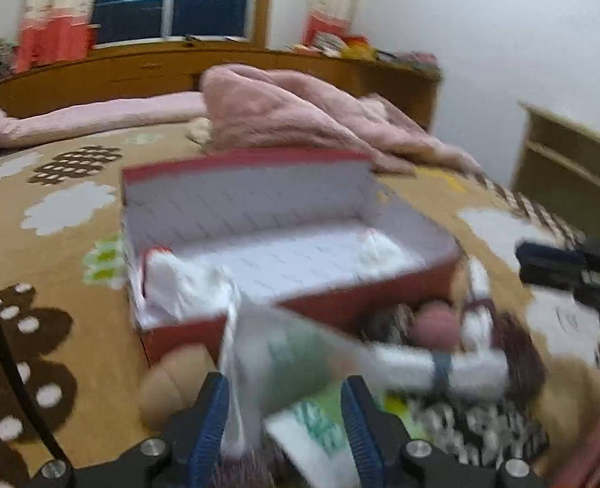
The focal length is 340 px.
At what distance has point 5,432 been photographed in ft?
0.42

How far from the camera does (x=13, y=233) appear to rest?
353mm

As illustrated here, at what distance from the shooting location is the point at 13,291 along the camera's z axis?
9.86 inches

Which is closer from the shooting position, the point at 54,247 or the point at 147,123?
the point at 54,247

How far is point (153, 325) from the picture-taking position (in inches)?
6.80

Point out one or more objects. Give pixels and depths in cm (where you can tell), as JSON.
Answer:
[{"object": "red box", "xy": [296, 306]}, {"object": "pink ball", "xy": [440, 328], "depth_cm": 22.5}, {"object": "wooden shelf", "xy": [573, 167]}, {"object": "tan ball", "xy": [174, 383], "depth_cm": 15.9}, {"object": "rolled white sock", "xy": [440, 366], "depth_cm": 19.4}]

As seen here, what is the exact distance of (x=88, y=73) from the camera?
1704 mm

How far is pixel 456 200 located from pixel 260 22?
8.646 feet

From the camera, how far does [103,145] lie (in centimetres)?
73.1

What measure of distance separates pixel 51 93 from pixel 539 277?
8.219 feet

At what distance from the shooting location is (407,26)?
79.43 inches

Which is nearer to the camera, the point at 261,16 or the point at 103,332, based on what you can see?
the point at 103,332

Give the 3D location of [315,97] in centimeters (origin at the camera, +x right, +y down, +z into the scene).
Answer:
(3.4, -30.4, 65.8)

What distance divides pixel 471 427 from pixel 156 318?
24.3 cm

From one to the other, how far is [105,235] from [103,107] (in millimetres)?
1026

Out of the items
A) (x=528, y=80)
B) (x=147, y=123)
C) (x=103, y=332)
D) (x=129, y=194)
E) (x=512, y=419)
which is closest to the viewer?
(x=512, y=419)

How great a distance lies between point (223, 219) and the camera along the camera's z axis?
0.35 m

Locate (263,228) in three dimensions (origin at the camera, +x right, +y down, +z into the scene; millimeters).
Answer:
(-40, -17, 375)
